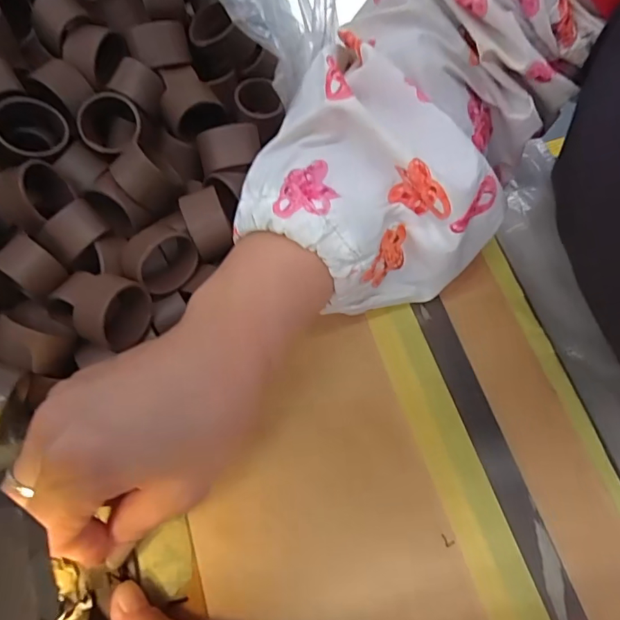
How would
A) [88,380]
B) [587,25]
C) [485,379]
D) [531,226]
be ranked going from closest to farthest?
[88,380]
[587,25]
[485,379]
[531,226]

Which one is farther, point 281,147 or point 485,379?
point 485,379

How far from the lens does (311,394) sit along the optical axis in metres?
0.229

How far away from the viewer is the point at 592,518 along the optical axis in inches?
8.17

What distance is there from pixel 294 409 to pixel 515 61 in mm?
173

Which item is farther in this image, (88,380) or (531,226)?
(531,226)

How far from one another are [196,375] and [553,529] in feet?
0.564

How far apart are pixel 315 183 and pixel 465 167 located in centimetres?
6.2

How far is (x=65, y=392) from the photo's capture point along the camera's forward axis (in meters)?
0.168

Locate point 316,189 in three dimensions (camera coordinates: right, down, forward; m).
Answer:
(0.003, -0.047, 0.194)

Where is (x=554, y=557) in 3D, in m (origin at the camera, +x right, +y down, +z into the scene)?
(0.108, 0.109, 0.203)

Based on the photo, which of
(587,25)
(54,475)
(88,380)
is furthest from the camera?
(587,25)

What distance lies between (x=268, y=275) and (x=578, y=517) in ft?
0.572

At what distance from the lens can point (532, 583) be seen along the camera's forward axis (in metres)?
0.199

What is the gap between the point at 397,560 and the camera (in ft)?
0.663

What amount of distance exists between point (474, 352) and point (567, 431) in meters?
0.057

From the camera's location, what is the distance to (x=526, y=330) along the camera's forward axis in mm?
247

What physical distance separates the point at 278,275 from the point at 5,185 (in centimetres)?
13.0

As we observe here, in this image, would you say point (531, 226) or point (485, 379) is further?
point (531, 226)

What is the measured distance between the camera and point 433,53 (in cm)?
21.1

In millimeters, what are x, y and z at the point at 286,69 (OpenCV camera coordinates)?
(-11, -116, 241)

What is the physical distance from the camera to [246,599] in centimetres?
19.8

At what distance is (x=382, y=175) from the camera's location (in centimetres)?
20.7
